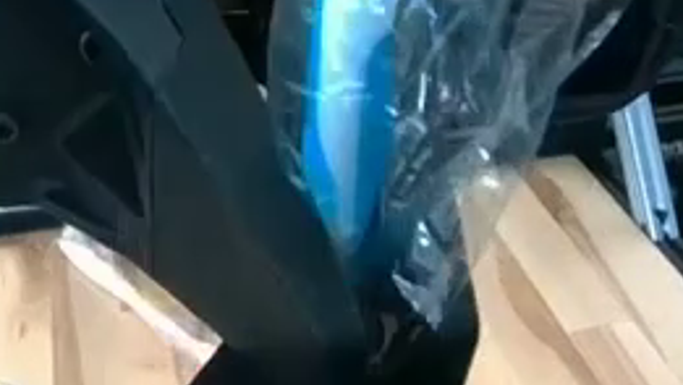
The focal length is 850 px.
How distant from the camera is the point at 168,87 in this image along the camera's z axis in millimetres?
98

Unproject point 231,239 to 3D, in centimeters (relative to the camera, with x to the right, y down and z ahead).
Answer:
(-1.3, 0.6, 9.9)

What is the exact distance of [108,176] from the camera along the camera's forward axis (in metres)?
0.124

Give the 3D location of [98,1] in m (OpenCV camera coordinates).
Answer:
(-0.029, -0.023, 0.099)

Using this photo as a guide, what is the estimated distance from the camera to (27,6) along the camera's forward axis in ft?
0.388

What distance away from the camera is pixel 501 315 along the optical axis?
0.589 meters

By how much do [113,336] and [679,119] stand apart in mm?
501

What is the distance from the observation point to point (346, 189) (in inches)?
3.92

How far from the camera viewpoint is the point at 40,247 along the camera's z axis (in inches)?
24.42

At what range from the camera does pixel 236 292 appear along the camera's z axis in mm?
101

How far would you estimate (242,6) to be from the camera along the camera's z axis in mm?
153

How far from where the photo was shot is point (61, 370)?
0.519 metres

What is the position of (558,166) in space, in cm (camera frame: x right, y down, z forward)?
(18.0, -2.2, 75.1)
